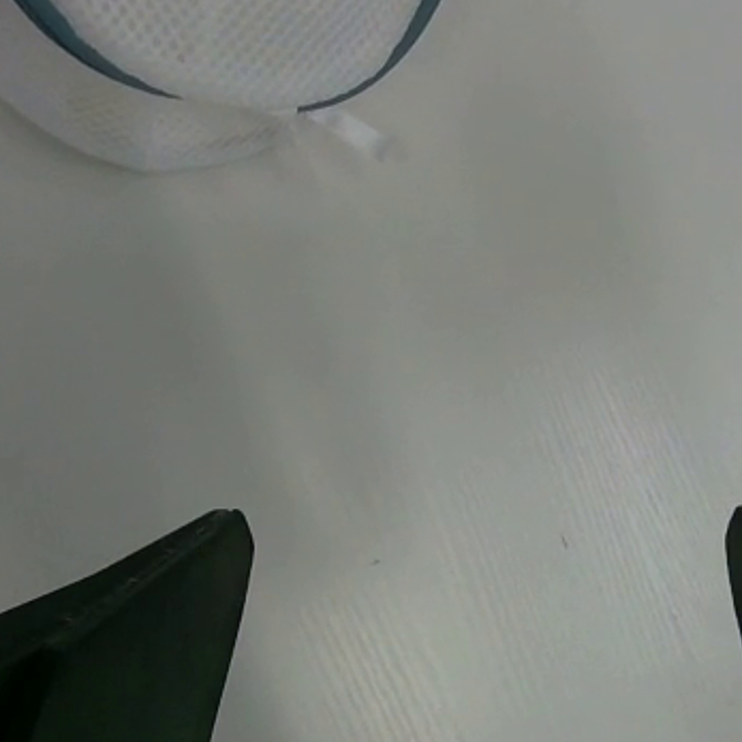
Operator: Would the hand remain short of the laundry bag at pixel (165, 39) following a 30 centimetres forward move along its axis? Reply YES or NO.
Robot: NO.
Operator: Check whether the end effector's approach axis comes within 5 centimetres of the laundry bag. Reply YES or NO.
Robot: NO.
